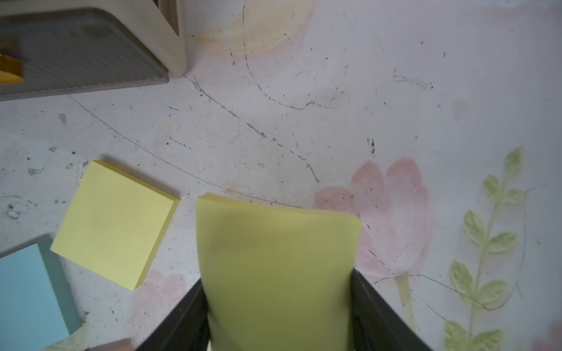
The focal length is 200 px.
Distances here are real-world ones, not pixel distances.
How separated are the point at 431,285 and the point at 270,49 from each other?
0.25 metres

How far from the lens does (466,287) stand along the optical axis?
17.9 centimetres

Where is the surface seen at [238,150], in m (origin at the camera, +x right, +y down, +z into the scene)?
(-0.035, -0.018, 0.177)

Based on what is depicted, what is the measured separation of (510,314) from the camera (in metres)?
0.18

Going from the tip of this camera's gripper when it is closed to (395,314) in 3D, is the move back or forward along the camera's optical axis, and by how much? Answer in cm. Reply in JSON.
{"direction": "back", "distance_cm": 2.5}

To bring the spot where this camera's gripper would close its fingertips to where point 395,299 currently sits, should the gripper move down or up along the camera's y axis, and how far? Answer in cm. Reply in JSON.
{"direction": "down", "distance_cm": 5.7}

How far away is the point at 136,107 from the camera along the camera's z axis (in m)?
0.18

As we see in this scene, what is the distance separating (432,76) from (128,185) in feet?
0.93

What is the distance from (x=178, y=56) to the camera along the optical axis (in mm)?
152

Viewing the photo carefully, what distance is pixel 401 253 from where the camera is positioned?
17.8 centimetres

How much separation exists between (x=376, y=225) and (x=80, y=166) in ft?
0.88

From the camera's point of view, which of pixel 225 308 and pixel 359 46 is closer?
pixel 225 308

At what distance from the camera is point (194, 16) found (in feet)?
0.58

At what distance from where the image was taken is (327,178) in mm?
178

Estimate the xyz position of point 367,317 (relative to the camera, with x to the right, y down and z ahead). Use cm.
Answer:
(3.6, 5.5, 7.9)

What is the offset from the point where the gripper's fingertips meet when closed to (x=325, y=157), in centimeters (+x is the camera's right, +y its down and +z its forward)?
(4.2, -6.3, 8.3)

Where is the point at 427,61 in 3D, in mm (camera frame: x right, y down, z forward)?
(139, -95, 182)

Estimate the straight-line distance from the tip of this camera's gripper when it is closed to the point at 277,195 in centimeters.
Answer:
8.7

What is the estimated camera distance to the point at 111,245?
163 millimetres

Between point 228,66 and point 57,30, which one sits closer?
point 57,30

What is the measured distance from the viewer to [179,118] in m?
0.18

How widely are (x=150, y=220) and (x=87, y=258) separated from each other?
0.06 metres

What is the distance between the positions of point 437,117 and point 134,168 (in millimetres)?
278

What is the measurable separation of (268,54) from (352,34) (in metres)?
0.08
